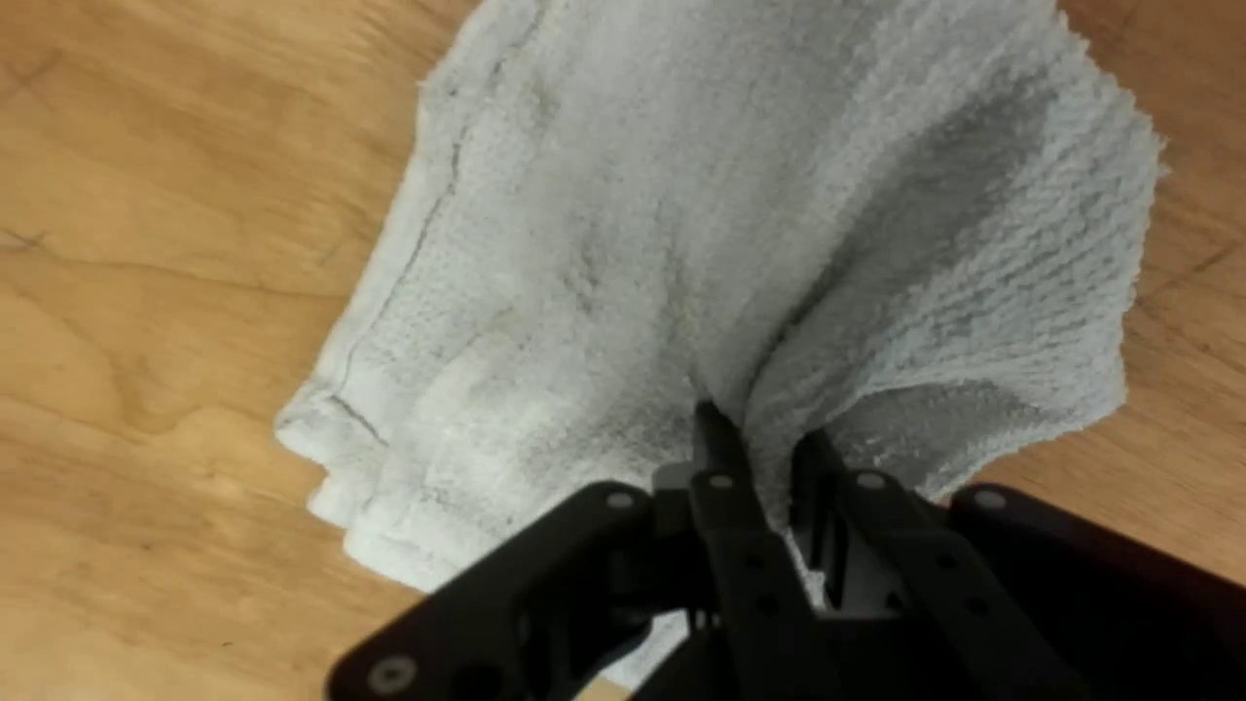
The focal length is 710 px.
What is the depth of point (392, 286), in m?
0.175
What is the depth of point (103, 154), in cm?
17.2
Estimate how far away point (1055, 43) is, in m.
0.131
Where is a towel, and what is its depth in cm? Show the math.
Location: (776, 207)
Edge pixels: (354, 295), (1132, 295)
Apparent size = 1132 − 354 = 778 px
Real size ≈ 17.2 cm
Depth = focal length × real size ÷ apparent size = 710 × 17.2 ÷ 778 = 15.7 cm
